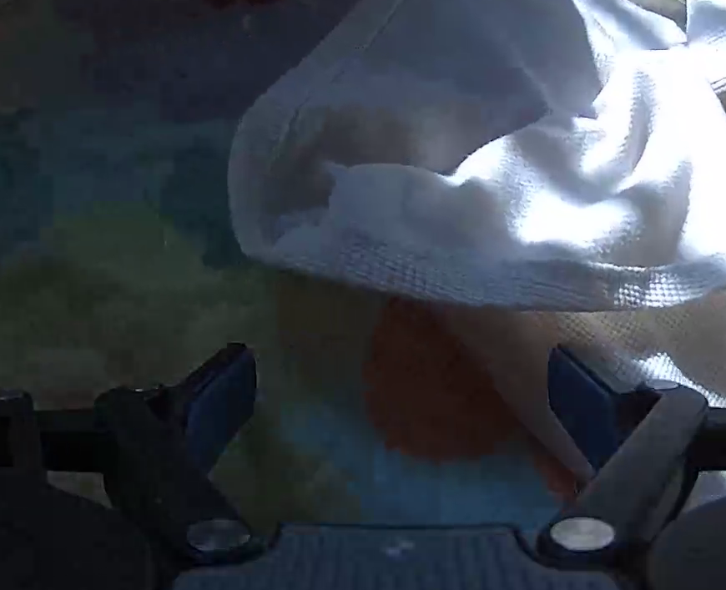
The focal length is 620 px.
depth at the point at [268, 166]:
0.20 m
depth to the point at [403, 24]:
0.25 m
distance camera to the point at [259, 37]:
0.24 m
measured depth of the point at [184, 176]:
0.21 m
